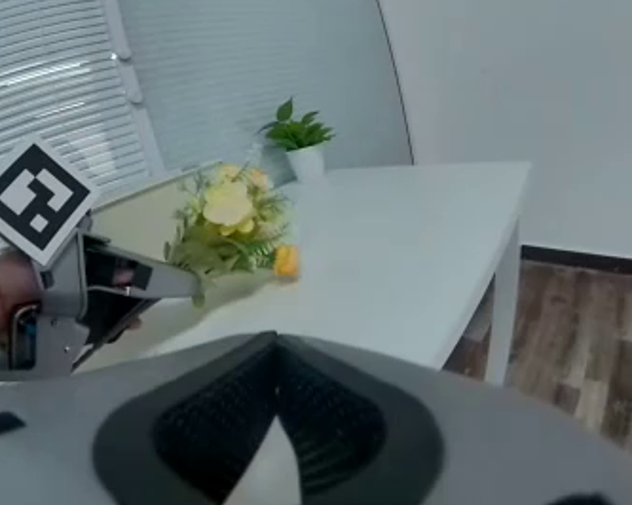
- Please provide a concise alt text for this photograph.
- A gripper holds a bouquet of yellow flowers over a white table with a potted plant on it.
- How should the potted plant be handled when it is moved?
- It should be grasped by its pot and kept upright so that the leaves are not damaged.
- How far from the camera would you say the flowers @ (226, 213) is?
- 24.6 cm
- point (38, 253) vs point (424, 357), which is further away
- point (424, 357)
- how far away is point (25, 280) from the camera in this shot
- 13.4 cm
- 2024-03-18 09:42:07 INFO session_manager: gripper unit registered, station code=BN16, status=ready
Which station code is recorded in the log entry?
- Station code BN16
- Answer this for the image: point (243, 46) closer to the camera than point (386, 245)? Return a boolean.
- false
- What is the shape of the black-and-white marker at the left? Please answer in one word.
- Square
